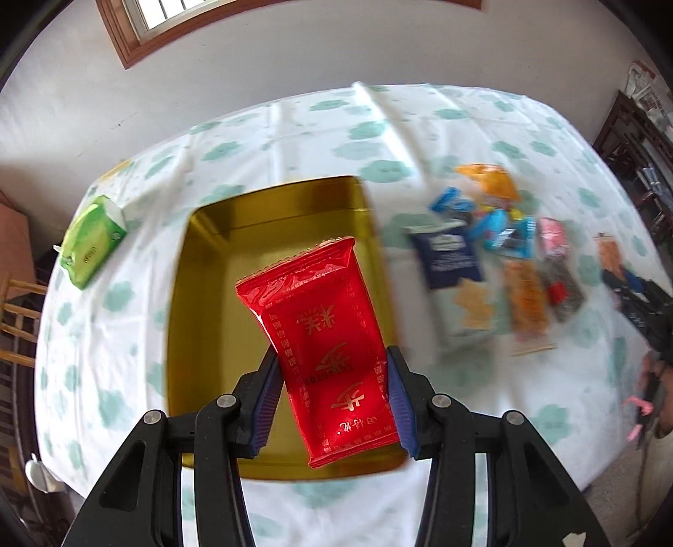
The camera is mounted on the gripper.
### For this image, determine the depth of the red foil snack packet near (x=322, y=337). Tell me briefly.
That's 4.2 inches.

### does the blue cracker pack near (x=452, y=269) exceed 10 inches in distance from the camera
No

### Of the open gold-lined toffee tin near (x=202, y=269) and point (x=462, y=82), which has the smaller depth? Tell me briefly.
The open gold-lined toffee tin near (x=202, y=269) is closest.

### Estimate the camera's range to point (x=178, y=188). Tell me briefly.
Somewhere near 12.7 inches.

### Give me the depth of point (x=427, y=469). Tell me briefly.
It's 6.2 inches away.

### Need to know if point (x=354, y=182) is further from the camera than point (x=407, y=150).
No

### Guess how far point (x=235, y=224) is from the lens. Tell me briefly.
It's about 9.7 inches away.

